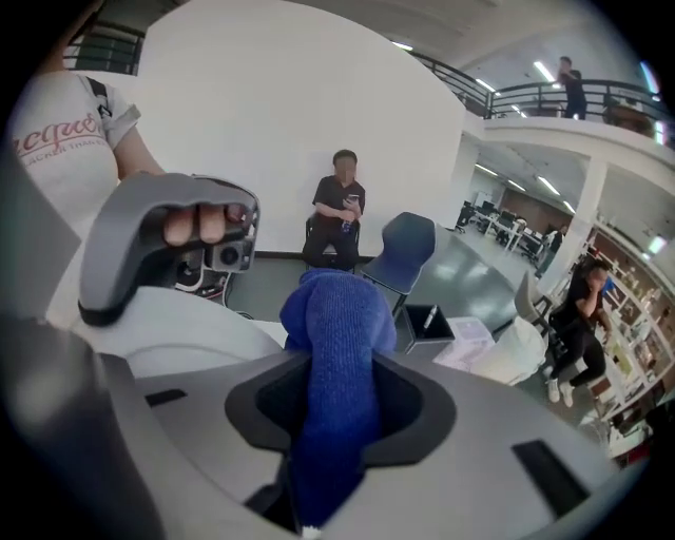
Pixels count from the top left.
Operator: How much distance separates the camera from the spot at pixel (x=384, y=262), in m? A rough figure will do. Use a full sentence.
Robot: The spot at pixel (x=384, y=262) sits 1.30 m from the camera.
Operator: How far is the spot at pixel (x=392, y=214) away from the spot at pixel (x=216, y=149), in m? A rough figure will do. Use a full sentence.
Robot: Between the spot at pixel (x=392, y=214) and the spot at pixel (x=216, y=149), the distance is 1.94 m.
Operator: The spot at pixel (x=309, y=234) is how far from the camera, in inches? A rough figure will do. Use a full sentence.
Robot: The spot at pixel (x=309, y=234) appears at a camera distance of 53 in.
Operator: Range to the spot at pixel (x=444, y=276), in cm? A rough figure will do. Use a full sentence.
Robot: The spot at pixel (x=444, y=276) is at a depth of 206 cm.
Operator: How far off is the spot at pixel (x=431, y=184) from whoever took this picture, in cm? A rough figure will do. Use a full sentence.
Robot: Seen from the camera, the spot at pixel (x=431, y=184) lies at a depth of 148 cm.
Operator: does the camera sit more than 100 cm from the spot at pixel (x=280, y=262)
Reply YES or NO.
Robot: YES
